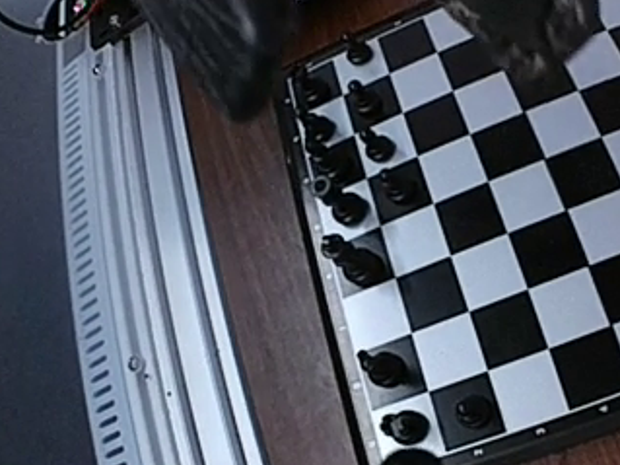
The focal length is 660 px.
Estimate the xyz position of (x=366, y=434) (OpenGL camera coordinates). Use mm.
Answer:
(28, -102, -321)

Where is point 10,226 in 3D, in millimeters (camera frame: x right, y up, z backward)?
(-264, 11, -544)

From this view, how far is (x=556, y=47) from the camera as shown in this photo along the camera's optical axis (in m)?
0.067

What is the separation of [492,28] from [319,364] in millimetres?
305

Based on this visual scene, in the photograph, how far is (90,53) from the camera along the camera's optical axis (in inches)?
22.63

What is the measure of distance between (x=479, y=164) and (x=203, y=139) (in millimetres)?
208

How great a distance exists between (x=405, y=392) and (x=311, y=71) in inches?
8.44

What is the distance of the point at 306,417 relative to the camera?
0.357 metres

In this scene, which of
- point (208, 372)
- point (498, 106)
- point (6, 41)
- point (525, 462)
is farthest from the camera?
point (6, 41)

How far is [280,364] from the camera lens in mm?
375

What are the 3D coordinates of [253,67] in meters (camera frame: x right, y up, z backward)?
(-0.005, 0.014, -0.055)

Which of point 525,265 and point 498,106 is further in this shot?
point 498,106

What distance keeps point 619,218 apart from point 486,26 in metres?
0.256

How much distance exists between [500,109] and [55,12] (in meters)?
0.496

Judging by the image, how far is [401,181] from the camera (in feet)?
1.182

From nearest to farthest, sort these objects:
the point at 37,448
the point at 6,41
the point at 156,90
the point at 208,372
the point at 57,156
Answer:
the point at 208,372 → the point at 37,448 → the point at 156,90 → the point at 57,156 → the point at 6,41

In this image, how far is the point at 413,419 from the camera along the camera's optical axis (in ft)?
1.020

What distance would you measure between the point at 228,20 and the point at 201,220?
391 millimetres

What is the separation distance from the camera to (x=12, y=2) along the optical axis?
701 mm

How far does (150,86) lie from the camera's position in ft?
1.688

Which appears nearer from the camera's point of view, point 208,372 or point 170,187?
point 208,372

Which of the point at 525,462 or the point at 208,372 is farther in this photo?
the point at 208,372

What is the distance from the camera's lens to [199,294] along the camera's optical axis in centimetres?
41.9
